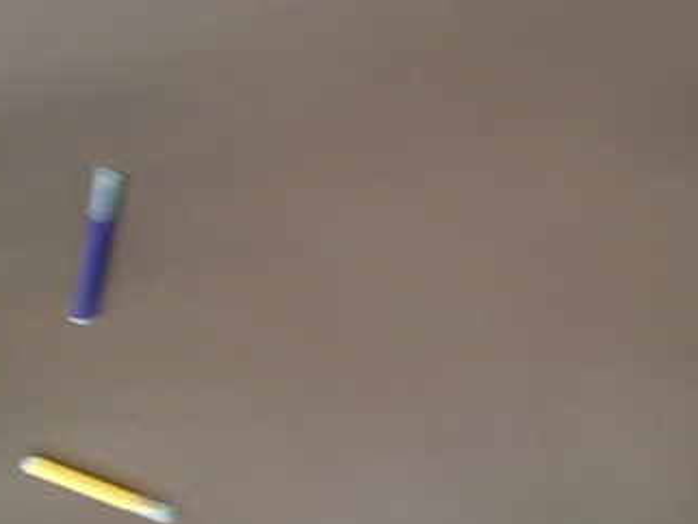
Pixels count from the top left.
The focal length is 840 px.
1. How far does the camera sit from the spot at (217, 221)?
approx. 58.3 centimetres
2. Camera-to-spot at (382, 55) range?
approx. 49.8 centimetres
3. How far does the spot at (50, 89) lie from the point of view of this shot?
approx. 55.7 centimetres
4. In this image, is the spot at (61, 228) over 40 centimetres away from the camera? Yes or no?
yes
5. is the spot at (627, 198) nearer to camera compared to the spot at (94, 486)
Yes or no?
yes
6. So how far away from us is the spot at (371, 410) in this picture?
approx. 64.0 centimetres
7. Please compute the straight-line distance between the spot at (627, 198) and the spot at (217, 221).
approx. 27.1 centimetres
